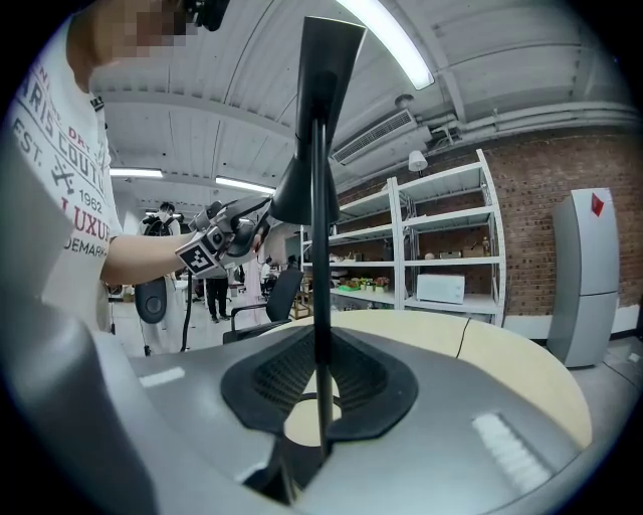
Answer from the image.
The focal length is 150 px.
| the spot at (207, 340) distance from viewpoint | 172 cm |
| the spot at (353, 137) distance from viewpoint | 185 cm |
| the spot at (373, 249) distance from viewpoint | 244 cm |
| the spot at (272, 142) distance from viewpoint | 193 cm |
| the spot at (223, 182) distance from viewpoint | 221 cm |
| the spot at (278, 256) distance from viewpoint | 496 cm |
